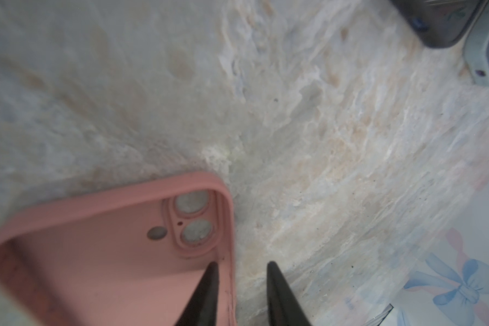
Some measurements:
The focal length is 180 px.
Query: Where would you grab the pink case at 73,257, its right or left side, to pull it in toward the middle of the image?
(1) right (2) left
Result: (1) right
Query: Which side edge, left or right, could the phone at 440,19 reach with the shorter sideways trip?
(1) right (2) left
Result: (1) right
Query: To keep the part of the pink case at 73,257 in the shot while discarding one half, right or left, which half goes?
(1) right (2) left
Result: (1) right
